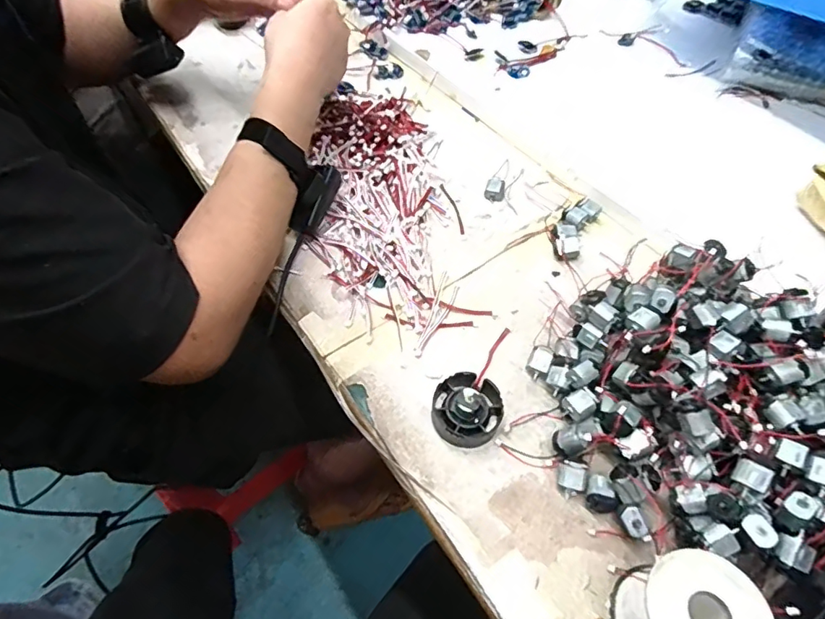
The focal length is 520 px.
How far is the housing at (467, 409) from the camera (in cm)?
40.9
